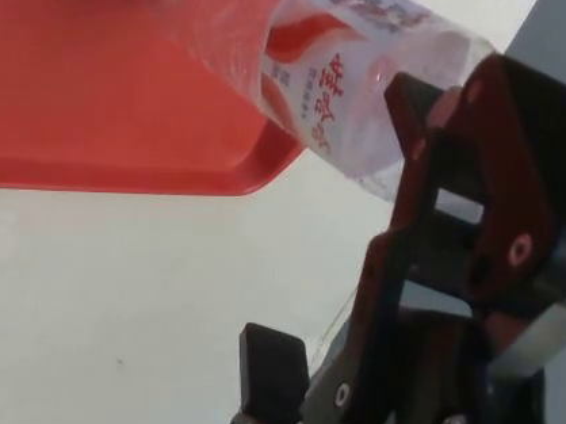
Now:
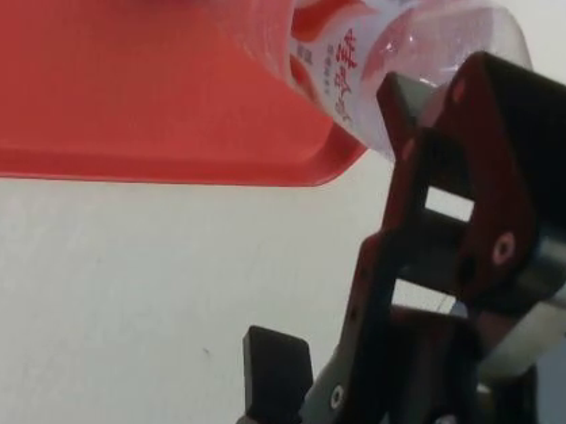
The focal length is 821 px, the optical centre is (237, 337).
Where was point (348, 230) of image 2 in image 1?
[268, 240]
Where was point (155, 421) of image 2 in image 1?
out of view
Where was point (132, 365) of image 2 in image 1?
[43, 380]
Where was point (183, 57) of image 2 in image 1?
[120, 59]
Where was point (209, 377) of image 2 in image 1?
[122, 389]
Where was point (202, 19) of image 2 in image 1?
[143, 19]
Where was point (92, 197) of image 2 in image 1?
[14, 204]
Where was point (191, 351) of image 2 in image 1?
[106, 363]
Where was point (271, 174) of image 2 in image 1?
[201, 182]
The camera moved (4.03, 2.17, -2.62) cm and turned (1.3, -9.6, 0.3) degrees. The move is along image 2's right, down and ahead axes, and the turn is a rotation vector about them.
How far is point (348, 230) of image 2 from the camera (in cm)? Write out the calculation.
Same point in image 1: (268, 240)
Lens distortion: small
Corrected for the turn = (268, 240) rotated by (-1.3, 9.6, -0.3) degrees = (407, 257)
Parallax in x = 407 - 348 = 59 px
Pixels from centre = 407 - 237 = 170 px
Depth = (focal length · move right - pixels from centre · move ahead) / parallax = (821 · 4.03 - 170 · (-2.62)) / 59 = (3308.63 - (-445.4)) / 59 = 3754.03 / 59 = 63.6 cm
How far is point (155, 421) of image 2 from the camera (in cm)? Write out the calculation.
Same point in image 1: out of view, so can't triangulate
Depth by eye ≈ 64.6 cm
